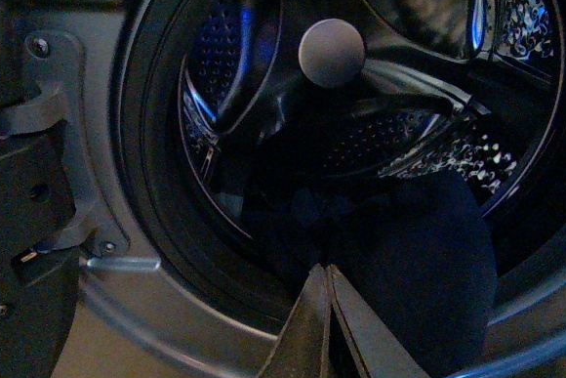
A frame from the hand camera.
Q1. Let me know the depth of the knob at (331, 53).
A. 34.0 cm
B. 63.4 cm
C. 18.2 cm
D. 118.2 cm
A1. B.

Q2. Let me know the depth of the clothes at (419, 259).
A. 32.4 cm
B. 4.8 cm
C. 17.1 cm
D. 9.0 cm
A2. A.

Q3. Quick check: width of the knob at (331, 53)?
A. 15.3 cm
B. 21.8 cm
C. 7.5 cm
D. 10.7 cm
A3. D.

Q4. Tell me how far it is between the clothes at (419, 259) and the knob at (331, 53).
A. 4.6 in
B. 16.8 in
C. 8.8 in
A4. B.

